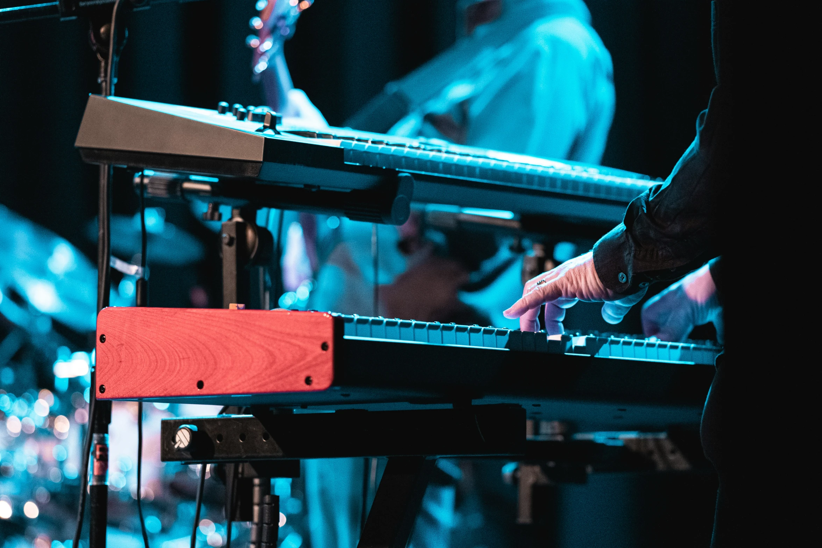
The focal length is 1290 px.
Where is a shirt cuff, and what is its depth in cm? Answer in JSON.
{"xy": [616, 263], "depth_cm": 171.6}
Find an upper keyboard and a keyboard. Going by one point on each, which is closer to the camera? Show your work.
Upper keyboard: pixel (347, 161), depth ≈ 198.7 cm
Keyboard: pixel (395, 366), depth ≈ 156.0 cm
Compare the depths: 156.0 < 198.7
Answer: keyboard
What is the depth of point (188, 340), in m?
1.58
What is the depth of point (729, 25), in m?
1.25
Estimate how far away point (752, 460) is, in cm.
124.9
